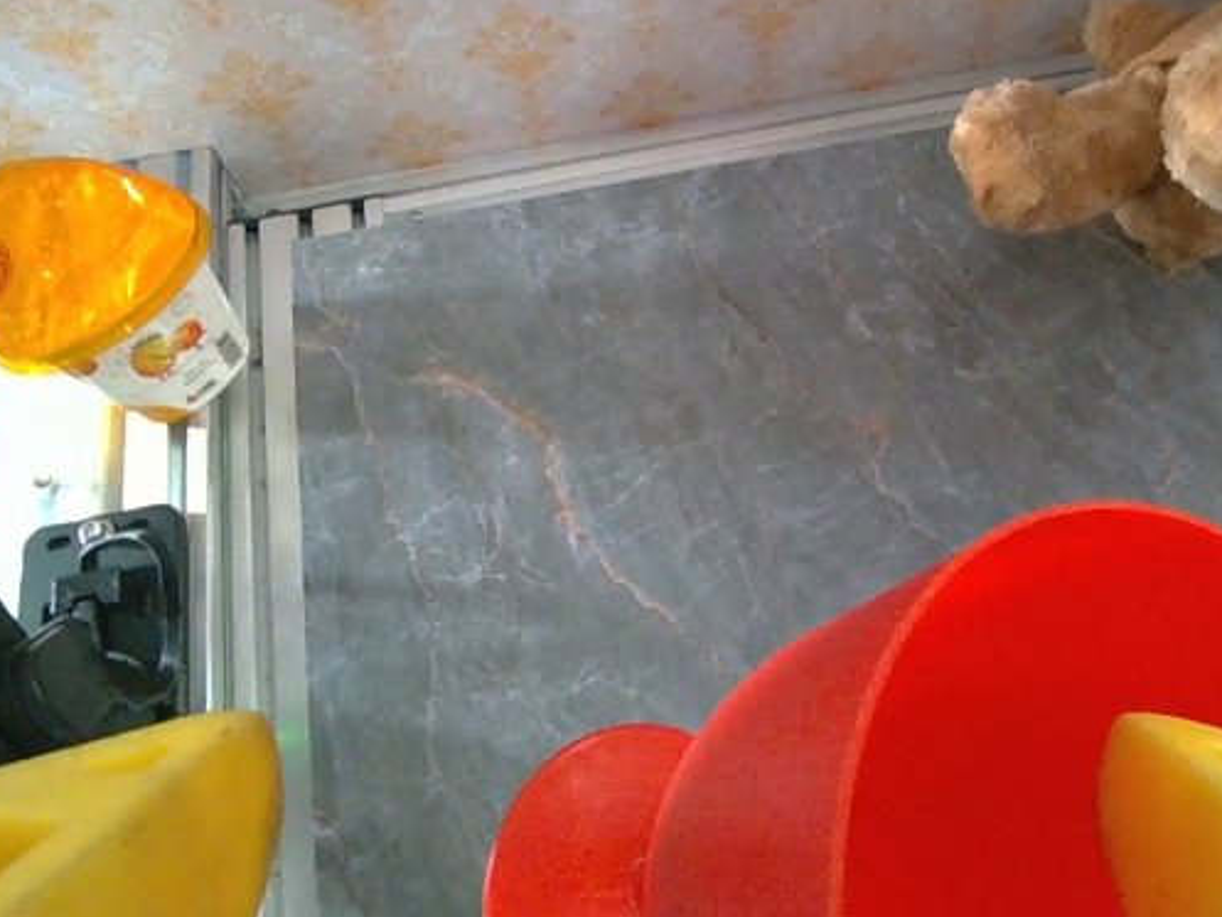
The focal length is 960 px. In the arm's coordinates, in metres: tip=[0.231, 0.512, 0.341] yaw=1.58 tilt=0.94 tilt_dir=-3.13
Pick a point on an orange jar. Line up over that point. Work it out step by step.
Orange jar: pixel (84, 281)
Going straight down, the gripper lands at: (698, 865)
Error right in the image ~ -0.242 m
Error up in the image ~ 0.205 m
Image right, in the arm's axes = (cos(yaw), sin(yaw)) = (cos(1.58), sin(1.58)) = (-0.009, 1.000)
Image up, in the arm's axes = (-sin(yaw), cos(yaw)) = (-1.000, -0.009)
Move = error right * image right + error up * image up = -0.242 * (-0.009, 1.000) + 0.205 * (-1.000, -0.009) = (-0.203, -0.244) m
New position = tip + move = (0.231, 0.512) + (-0.203, -0.244) = (0.028, 0.268) m
Distance to move = sqrt((-0.203)**2 + (-0.244)**2) = 0.317 m
Already lined up (within 0.02 m)? 0.317 >= 0.02, so no
